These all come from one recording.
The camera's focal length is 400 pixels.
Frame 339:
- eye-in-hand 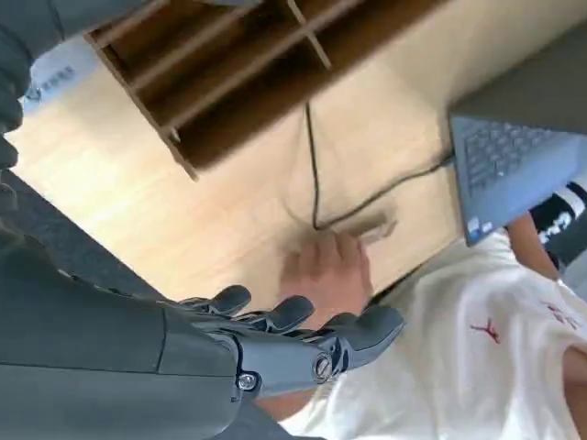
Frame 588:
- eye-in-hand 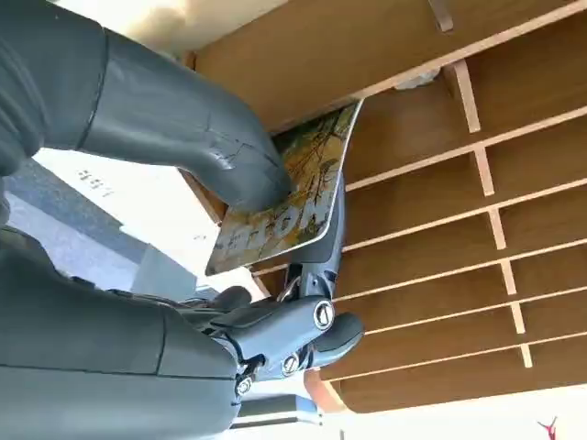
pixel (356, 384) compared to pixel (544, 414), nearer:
pixel (356, 384)
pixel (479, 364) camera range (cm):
22.4
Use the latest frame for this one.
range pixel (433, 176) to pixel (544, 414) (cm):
73.0
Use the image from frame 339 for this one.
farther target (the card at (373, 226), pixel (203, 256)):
card at (373, 226)
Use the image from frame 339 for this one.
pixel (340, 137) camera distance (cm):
41.6
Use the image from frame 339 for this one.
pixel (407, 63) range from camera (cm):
39.7
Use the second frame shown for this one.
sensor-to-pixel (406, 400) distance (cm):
23.1
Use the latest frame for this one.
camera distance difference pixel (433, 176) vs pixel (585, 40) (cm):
3.0
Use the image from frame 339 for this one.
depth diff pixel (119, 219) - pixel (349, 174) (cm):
-8.0
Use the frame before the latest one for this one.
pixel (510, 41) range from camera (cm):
43.8
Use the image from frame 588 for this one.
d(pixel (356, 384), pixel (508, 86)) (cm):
18.7
